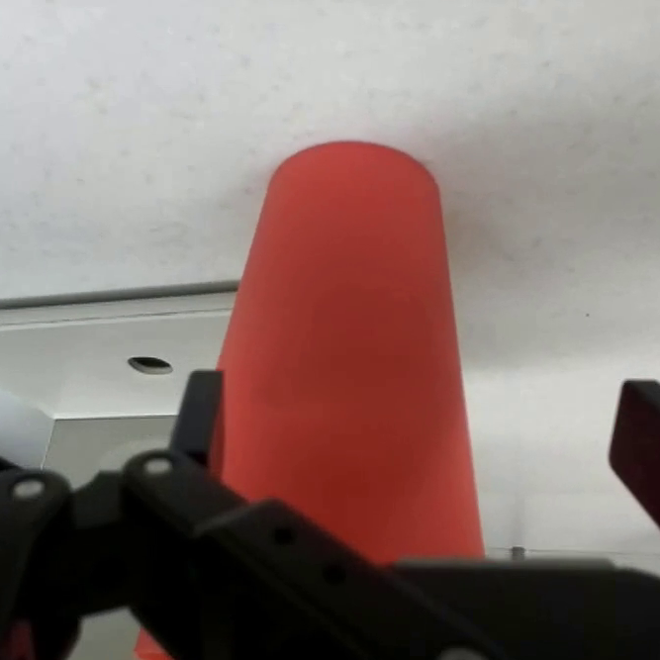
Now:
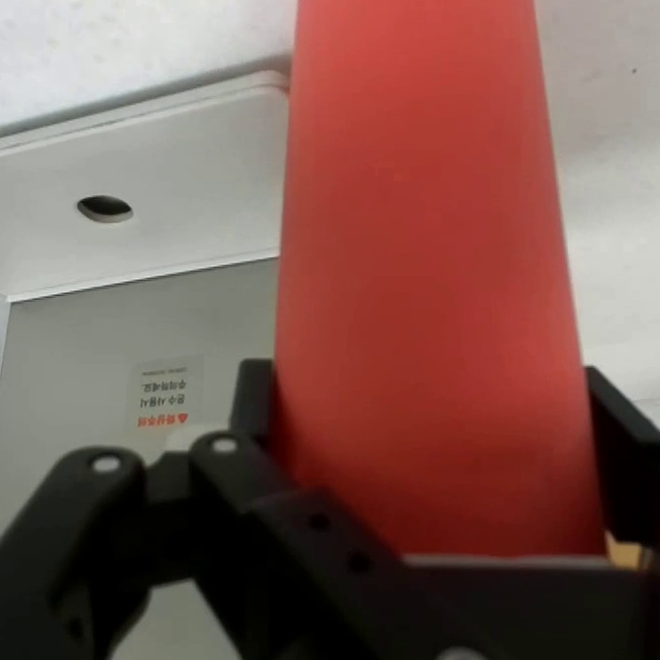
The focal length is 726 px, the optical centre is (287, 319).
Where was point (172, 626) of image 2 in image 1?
out of view
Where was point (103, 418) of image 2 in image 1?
hidden
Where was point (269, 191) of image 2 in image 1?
hidden
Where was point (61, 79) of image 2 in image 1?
[132, 270]
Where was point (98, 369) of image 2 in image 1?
hidden
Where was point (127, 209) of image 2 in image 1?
[168, 366]
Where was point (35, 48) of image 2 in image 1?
[115, 251]
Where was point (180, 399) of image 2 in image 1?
hidden
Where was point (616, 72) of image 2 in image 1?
[573, 314]
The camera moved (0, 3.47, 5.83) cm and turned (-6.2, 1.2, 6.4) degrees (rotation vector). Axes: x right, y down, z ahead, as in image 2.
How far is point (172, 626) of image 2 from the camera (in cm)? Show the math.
In image 1: out of view, so can't triangulate
Depth ≈ 27.7 cm
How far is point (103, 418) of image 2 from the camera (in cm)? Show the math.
In image 1: hidden, so can't triangulate
Depth ≈ 31.4 cm
